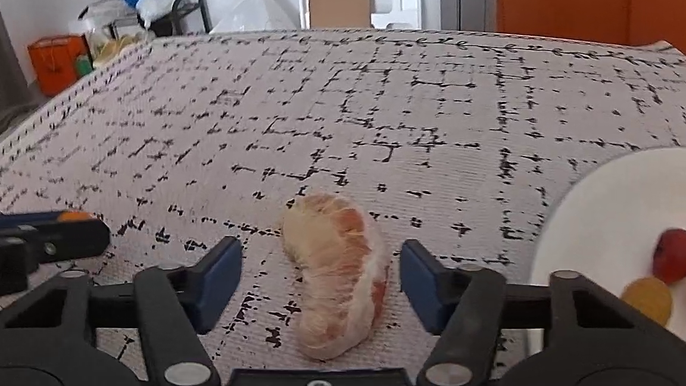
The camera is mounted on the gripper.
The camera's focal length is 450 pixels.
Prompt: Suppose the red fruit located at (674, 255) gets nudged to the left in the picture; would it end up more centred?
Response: Yes.

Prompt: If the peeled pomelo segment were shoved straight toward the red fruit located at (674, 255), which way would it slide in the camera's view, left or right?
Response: Right.

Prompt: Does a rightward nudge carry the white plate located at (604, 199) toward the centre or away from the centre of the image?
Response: Away from the centre.

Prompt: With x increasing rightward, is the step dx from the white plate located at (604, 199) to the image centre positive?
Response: No.

